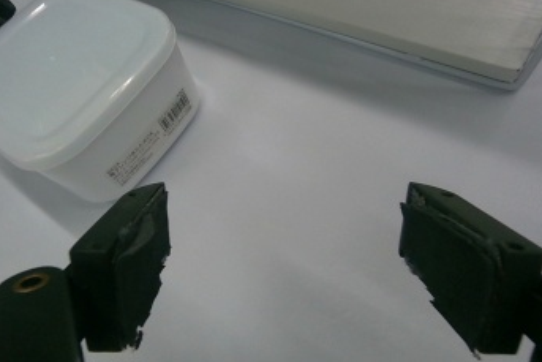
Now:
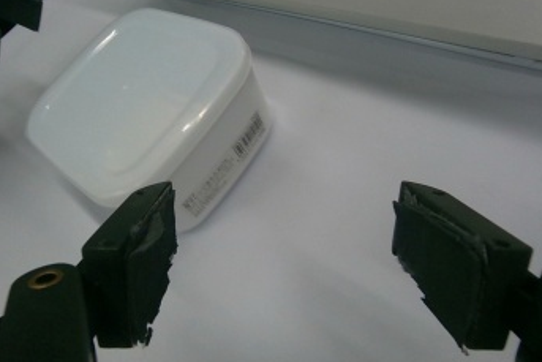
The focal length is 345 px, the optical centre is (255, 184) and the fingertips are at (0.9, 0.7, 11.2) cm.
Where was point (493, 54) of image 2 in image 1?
[392, 51]
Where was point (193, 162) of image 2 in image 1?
[117, 131]
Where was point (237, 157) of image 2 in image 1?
[163, 131]
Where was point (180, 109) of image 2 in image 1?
[104, 81]
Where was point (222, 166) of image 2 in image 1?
[147, 139]
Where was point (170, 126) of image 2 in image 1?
[94, 96]
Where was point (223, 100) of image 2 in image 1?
[148, 73]
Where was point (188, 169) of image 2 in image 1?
[112, 138]
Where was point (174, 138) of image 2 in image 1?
[97, 107]
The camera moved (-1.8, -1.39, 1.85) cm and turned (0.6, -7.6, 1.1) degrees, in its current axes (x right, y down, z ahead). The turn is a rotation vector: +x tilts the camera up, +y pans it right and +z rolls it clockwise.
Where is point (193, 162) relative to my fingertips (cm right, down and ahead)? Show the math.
Match in image 1: (117, 131)
Lens distortion: small
Without the rotation = (117, 131) rotated by (-0.6, 7.6, -1.1) degrees = (167, 139)
Disparity in x = 167 - 193 = -26 px
Pixels from centre = 167 - 255 = -88 px
Depth = (focal length * move right - pixels from centre * move ahead) / disparity = (345 * (-1.8) - (-88) * 1.85) / (-26) = (-621 - (-162.8)) / (-26) = -458.2 / (-26) = 17.6 cm
Right of the camera = (x - centre x) * depth / focal length = (193 - 255) * 17.6 / 345 = -3.2 cm
Down from the camera = (y - centre y) * depth / focal length = (162 - 184) * 17.6 / 345 = -1.1 cm
From the fingertips = (right, down, depth) - fingertips = (-3.2, -1.1, 17.6) - (0.9, 0.7, 11.2) = (-4.1, -1.8, 6.4) cm
Would closing now pinch that exact spot? no
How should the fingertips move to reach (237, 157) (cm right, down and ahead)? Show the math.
Match in image 1: (163, 131)
Lens distortion: small
Without the rotation = (163, 131) rotated by (-0.6, 7.6, -1.1) degrees = (210, 137)
Disparity in x = 210 - 237 = -27 px
Pixels from centre = 210 - 255 = -45 px
Depth = (focal length * move right - pixels from centre * move ahead) / disparity = (345 * (-1.8) - (-45) * 1.85) / (-27) = (-621 - (-83.25)) / (-27) = -537.75 / (-27) = 19.9 cm
Right of the camera = (x - centre x) * depth / focal length = (237 - 255) * 19.9 / 345 = -1.0 cm
Down from the camera = (y - centre y) * depth / focal length = (157 - 184) * 19.9 / 345 = -1.6 cm
From the fingertips = (right, down, depth) - fingertips = (-1.0, -1.6, 19.9) - (0.9, 0.7, 11.2) = (-1.9, -2.3, 8.7) cm
Would closing now pinch that exact spot? no
